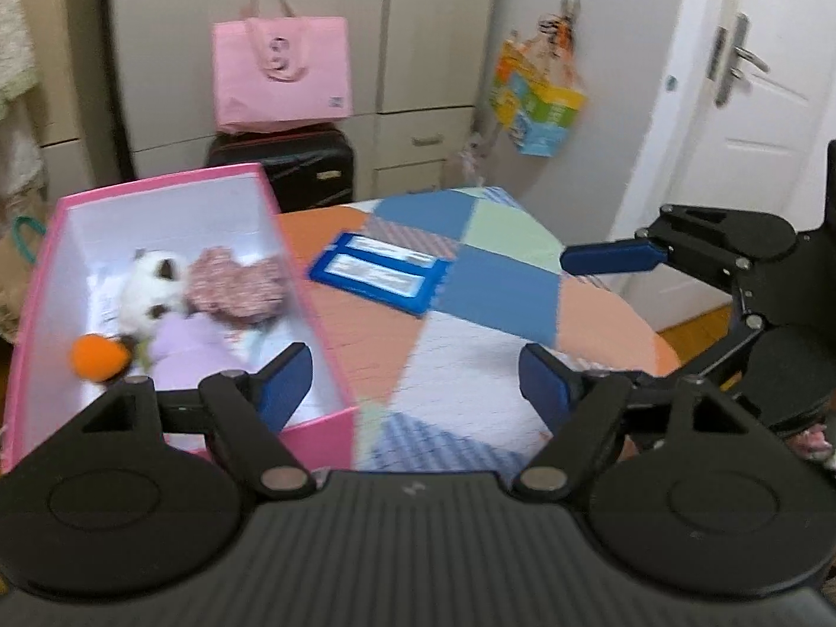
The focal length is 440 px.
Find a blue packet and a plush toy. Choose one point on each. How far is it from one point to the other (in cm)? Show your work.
Blue packet: pixel (378, 270), depth ≈ 44.4 cm
Plush toy: pixel (154, 289), depth ≈ 31.7 cm
Gap across the image ≈ 17.7 cm
Depth gap = 44.4 − 31.7 = 12.7 cm
Straight-line distance = √(gap across the image² + depth gap²) = √(17.7² + 12.7²) = 21.8 cm
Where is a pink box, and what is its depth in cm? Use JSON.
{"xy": [190, 212], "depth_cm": 40.0}
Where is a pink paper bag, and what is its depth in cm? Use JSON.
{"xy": [279, 73], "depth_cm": 93.5}
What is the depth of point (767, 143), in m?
0.948
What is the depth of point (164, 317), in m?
0.308
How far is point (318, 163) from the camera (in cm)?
99.7
